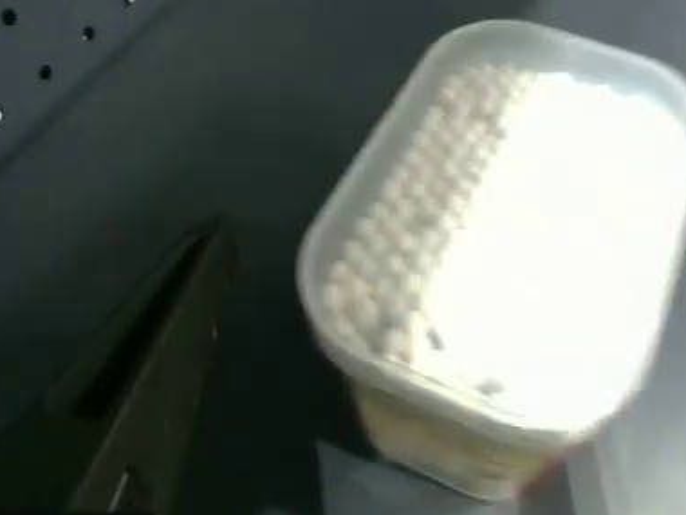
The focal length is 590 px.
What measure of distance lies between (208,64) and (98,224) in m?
0.082

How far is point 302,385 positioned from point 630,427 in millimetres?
98

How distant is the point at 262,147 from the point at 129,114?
0.204 ft

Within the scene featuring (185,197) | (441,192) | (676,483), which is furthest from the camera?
(185,197)

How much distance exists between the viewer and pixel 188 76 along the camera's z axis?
25.8 centimetres

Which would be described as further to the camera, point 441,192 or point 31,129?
point 31,129

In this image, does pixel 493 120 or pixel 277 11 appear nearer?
pixel 493 120

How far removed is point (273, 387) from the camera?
186mm

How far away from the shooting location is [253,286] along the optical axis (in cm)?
20.5

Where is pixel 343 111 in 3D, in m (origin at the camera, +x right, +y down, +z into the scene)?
(0.001, -0.056, 0.232)

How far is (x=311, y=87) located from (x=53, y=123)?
10.6 centimetres

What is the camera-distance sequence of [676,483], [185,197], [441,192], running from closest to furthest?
[441,192] → [676,483] → [185,197]

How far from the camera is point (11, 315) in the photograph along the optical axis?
216 millimetres

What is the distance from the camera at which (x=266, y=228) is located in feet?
0.707

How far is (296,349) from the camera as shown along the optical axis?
191 millimetres

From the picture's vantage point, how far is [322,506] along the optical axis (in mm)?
167

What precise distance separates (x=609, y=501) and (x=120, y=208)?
0.192 m

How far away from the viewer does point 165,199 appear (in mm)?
230

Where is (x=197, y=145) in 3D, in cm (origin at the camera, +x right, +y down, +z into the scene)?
(-5.5, -4.3, 24.0)

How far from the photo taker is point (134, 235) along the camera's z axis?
0.224 meters

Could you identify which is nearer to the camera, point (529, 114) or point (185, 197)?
point (529, 114)

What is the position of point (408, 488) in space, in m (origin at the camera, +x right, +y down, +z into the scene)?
(0.019, 0.065, 0.165)
